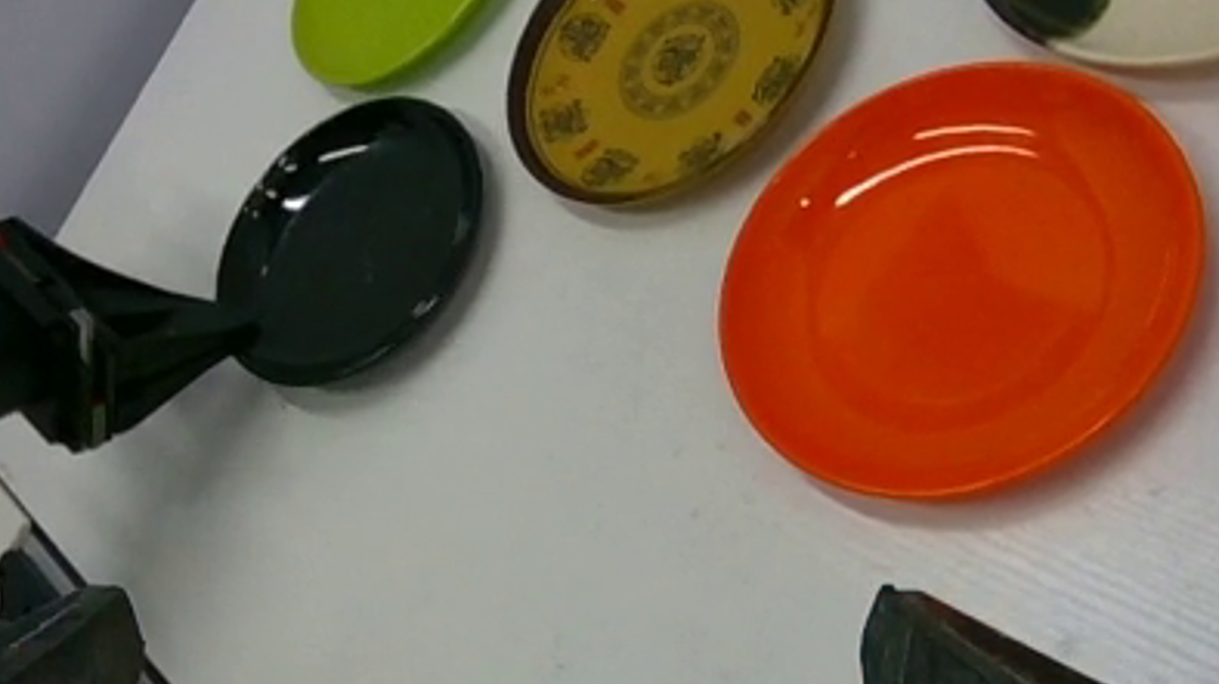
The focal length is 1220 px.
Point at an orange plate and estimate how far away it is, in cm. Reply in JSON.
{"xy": [963, 273], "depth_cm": 39.1}
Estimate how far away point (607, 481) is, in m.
0.45
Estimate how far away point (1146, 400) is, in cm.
34.8
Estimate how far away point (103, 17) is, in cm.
77.4
